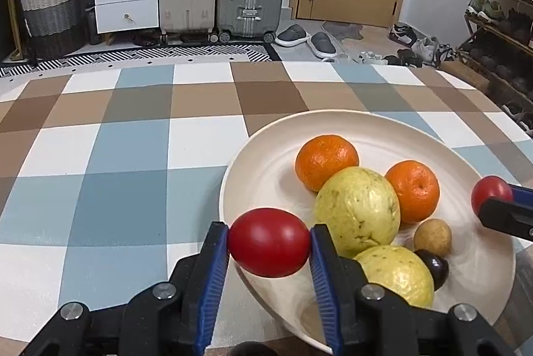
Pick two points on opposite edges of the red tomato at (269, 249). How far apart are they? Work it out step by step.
Real size: about 2.7 cm
Opposite edges: (269, 207), (269, 278)
Apparent size = 278 - 207 = 71 px
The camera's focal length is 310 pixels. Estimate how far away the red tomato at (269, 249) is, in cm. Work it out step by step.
Distance = focal length * real size / apparent size = 310 * 2.7 / 71 = 11.8 cm
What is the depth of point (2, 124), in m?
0.268
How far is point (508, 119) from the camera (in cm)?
39.9
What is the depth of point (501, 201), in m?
0.162
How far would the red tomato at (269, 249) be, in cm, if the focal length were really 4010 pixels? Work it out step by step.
Distance = focal length * real size / apparent size = 4010 * 2.7 / 71 = 152.5 cm
